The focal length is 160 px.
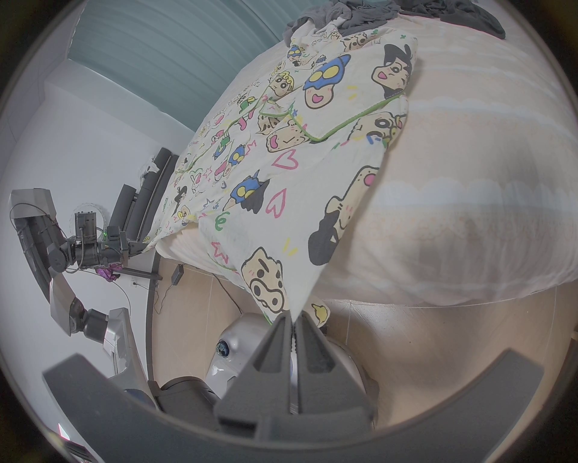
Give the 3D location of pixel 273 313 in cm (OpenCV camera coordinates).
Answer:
(-1.0, 5.5, 9.7)

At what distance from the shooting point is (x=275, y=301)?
9.7 cm

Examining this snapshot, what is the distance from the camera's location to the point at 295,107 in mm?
125

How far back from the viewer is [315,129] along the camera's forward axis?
0.117 meters

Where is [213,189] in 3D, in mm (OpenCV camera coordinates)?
(-103, -58, 197)

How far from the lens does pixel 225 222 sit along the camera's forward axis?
140 mm

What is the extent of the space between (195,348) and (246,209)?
120.6 centimetres

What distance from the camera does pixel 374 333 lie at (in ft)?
1.215

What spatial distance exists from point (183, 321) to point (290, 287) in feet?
4.510

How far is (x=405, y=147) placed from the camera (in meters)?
0.080

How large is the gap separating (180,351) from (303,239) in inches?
59.93

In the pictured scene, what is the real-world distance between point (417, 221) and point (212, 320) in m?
1.029

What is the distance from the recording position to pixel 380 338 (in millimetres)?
356

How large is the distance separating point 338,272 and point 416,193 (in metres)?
0.071

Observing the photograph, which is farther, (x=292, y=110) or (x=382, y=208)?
(x=292, y=110)

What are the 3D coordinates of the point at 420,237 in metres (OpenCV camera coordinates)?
(0.073, 0.003, 0.071)

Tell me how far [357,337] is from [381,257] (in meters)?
0.456

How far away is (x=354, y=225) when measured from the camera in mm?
92

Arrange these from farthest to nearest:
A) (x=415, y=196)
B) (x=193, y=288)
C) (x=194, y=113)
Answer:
(x=194, y=113)
(x=193, y=288)
(x=415, y=196)

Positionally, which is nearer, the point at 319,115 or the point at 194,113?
the point at 319,115

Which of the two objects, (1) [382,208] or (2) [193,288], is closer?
(1) [382,208]

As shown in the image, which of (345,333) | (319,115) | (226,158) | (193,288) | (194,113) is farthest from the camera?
(194,113)

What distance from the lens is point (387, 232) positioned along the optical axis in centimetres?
8.2
